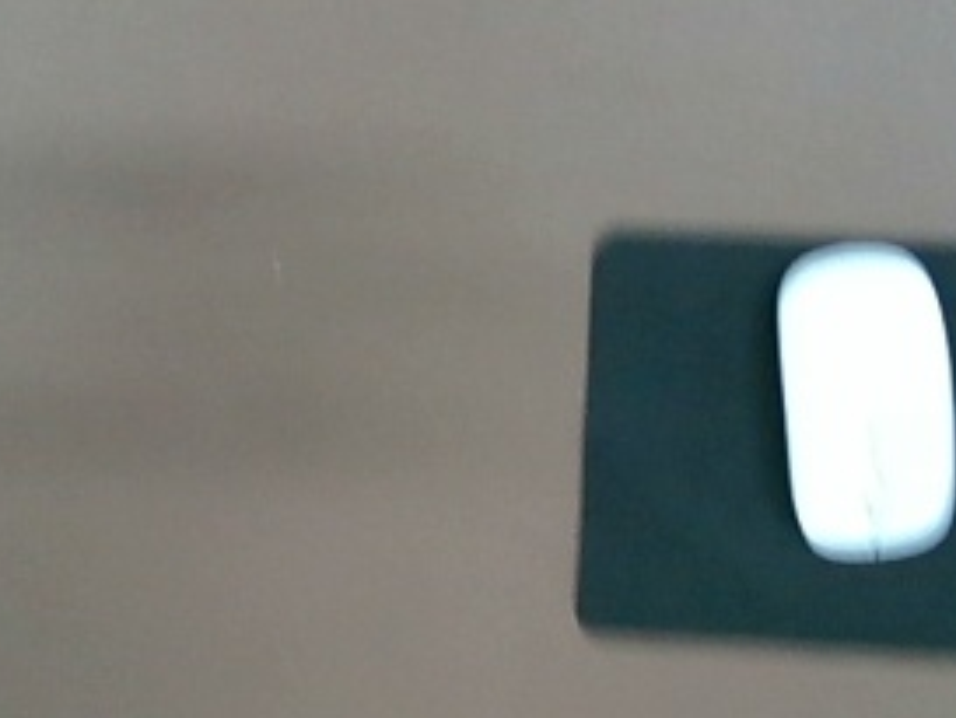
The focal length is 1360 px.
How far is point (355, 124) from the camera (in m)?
0.50
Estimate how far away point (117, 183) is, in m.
0.51
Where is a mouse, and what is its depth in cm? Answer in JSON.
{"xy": [870, 397], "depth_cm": 48.9}
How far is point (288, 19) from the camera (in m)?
0.49
